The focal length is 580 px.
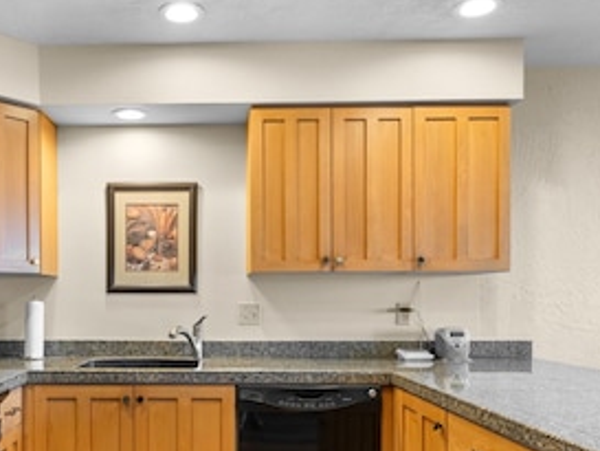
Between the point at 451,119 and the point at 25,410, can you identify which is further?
the point at 451,119

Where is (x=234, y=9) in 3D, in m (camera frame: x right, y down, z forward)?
(-0.31, -0.89, 2.61)

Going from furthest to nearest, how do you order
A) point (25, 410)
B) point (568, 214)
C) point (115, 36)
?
point (568, 214) > point (115, 36) > point (25, 410)

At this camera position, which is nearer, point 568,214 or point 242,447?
point 242,447

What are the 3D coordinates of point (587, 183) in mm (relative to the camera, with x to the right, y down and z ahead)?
(1450, -178, 3435)

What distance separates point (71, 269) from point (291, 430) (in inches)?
58.0

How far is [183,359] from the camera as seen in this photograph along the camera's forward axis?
9.79 ft

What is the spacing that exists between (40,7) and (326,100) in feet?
4.39

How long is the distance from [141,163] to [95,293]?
743 millimetres

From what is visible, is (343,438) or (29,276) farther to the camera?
(29,276)

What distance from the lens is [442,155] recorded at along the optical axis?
3.01 m

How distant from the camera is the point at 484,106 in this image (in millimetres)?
3088

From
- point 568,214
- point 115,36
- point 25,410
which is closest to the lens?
point 25,410

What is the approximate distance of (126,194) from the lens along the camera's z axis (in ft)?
10.0

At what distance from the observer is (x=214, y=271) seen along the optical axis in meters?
3.10

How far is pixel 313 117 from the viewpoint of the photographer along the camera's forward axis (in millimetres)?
2957

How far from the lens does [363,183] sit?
116 inches

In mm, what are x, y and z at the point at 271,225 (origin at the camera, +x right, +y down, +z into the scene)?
(-159, 13, 2865)

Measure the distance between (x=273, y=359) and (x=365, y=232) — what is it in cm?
79

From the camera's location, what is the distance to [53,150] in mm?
2979

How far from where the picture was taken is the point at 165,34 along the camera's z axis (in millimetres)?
2773

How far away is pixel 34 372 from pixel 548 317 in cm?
263

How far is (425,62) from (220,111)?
98 cm
